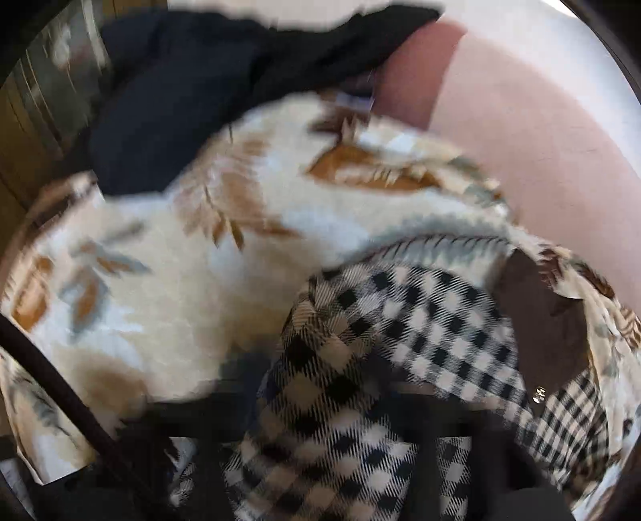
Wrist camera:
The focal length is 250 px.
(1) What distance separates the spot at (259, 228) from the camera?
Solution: approximately 20.6 cm
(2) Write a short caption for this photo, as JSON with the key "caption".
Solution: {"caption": "A pile of fabrics with leaf prints, black-and-white checks and plain dark cloth"}
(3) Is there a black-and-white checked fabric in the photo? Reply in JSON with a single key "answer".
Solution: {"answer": "yes"}
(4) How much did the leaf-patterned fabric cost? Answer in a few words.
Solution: Can't tell from the photo.
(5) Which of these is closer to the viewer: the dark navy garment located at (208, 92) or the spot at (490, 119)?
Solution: the dark navy garment located at (208, 92)
